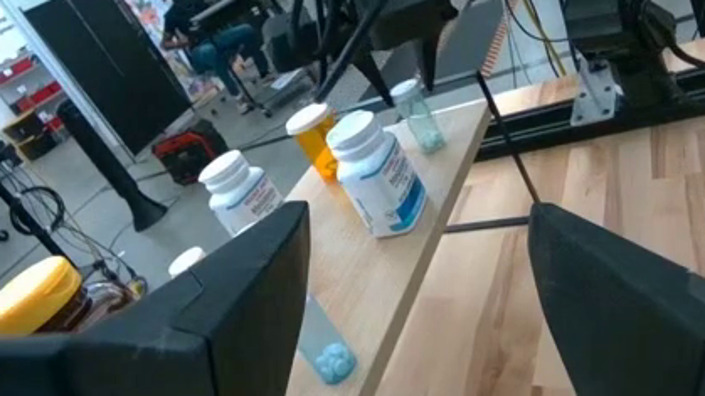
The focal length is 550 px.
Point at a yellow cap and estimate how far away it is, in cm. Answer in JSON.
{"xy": [36, 294], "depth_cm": 25.2}
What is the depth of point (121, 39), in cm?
488.1
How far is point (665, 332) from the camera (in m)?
0.07
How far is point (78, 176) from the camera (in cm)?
431.1
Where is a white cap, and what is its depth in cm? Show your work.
Position in the image: (317, 115)
Edge pixels: (286, 130), (327, 105)
Size in the image = sqrt((327 - 286)**2 + (130 - 105)**2) = 48 px
Real size ~ 4.5 cm
Distance from the camera = focal length * real size / size in the image = 550 * 4.5 / 48 = 51.6 cm
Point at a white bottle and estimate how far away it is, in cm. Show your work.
Position in the image: (379, 181)
Edge pixels: (342, 118), (409, 229)
Size in the image = sqrt((409 - 342)**2 + (229 - 118)**2) = 130 px
Real size ~ 9.1 cm
Distance from the camera = focal length * real size / size in the image = 550 * 9.1 / 130 = 38.5 cm
